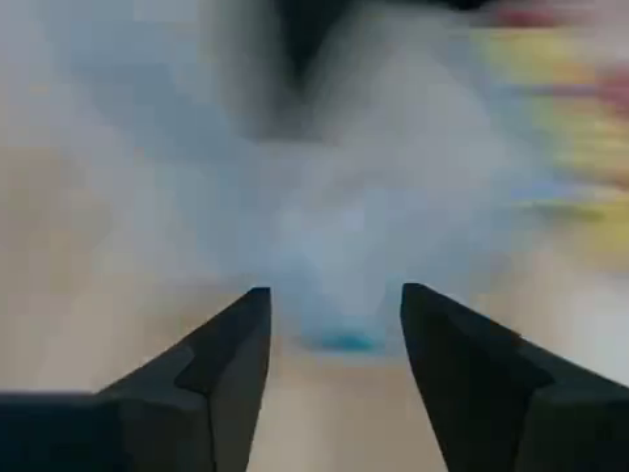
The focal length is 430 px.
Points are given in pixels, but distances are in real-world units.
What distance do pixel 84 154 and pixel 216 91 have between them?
0.084 m

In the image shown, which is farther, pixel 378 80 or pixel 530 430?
pixel 378 80

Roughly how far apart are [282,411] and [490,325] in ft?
0.457

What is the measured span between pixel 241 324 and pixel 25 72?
0.209 m

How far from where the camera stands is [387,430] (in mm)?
212

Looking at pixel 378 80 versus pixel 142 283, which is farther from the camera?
pixel 378 80

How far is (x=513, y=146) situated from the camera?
333 millimetres

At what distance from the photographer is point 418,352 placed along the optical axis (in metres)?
0.095

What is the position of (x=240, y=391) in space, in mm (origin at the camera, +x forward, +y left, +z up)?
(73, 13, -27)

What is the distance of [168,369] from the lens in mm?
63

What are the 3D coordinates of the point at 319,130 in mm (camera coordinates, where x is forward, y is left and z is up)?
(266, -3, 66)

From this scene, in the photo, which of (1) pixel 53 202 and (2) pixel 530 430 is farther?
(1) pixel 53 202

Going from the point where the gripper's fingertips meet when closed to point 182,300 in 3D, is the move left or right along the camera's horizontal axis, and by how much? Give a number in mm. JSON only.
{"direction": "left", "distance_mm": 69}

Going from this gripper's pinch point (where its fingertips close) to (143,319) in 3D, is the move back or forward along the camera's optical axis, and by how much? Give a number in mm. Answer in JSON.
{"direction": "forward", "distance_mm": 79}

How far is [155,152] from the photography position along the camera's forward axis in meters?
0.220

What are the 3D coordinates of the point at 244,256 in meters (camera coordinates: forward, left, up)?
(0.218, 0.036, -0.010)

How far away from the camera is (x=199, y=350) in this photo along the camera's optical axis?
69 millimetres

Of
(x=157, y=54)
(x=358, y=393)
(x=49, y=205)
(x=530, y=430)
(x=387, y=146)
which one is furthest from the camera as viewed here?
(x=387, y=146)

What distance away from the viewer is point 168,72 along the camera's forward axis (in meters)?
0.241

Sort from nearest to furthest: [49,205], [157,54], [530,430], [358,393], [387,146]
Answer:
[530,430] → [49,205] → [358,393] → [157,54] → [387,146]

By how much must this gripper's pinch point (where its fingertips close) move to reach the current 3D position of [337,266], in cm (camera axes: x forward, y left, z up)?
(12.7, -0.6, 0.1)

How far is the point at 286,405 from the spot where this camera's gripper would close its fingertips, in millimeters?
110

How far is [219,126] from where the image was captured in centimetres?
24.1

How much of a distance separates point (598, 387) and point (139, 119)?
22.6 cm

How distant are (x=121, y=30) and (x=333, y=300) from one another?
0.195m

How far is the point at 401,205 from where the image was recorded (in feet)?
0.888
